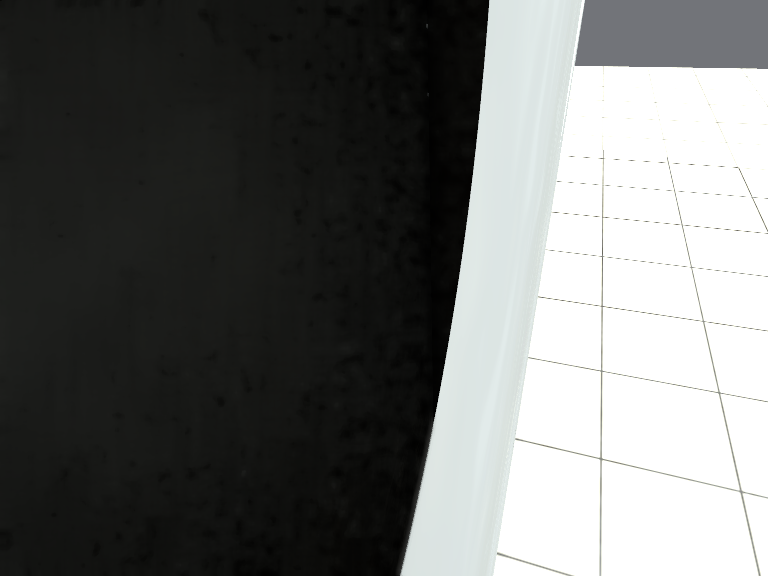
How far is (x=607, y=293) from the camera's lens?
6.197 feet

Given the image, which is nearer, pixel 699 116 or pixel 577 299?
pixel 577 299

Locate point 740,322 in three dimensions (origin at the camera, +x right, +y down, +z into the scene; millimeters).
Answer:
(1233, 119, 1720)

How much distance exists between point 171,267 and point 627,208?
2.507m

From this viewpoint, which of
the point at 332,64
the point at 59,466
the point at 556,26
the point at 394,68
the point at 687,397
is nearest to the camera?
the point at 556,26

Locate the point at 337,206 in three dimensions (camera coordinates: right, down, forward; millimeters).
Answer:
(-35, -61, 374)

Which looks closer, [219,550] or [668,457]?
[219,550]

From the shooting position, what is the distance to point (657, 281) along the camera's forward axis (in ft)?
6.311

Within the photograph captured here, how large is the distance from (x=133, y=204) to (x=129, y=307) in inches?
1.60

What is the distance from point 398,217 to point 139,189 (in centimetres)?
35.4

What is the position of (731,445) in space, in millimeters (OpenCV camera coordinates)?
(949, 430, 1358)

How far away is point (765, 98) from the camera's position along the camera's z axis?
3335mm

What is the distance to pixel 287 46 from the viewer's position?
277 mm

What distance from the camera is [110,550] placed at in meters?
0.208

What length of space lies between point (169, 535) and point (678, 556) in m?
1.297

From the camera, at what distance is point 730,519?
3.951 ft

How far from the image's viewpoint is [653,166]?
2.678 metres

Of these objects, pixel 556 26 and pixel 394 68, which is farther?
pixel 394 68

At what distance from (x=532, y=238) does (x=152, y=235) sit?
16.1 cm

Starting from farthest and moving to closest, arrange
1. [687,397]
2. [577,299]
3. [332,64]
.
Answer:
1. [577,299]
2. [687,397]
3. [332,64]

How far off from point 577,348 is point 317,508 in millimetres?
1437

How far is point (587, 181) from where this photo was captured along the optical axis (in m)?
2.598

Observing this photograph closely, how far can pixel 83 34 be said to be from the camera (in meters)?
0.162
